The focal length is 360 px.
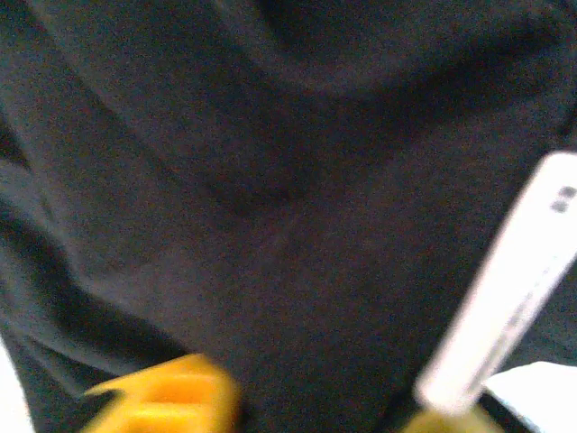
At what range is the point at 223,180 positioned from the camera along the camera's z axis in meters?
0.085

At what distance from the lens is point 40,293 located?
0.117 m

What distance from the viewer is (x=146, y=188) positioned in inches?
3.44

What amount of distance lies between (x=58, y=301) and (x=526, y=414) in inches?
6.76

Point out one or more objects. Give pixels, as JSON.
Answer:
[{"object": "white label", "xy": [514, 299]}]

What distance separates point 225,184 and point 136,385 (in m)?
0.046

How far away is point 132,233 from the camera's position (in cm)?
9.0

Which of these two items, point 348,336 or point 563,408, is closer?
point 348,336

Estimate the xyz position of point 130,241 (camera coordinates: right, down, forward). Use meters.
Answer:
(-0.040, 0.006, 0.091)

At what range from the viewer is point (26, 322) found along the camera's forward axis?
117 mm

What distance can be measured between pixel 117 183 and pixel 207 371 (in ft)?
0.166

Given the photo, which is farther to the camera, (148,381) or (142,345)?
(142,345)

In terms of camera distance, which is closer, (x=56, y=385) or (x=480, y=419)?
(x=480, y=419)

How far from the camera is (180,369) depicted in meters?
0.073

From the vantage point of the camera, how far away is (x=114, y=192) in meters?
0.090

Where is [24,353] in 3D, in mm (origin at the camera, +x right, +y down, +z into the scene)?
(-95, 50, 129)

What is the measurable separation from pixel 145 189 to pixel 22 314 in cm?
7.2

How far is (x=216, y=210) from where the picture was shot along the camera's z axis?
8.6cm
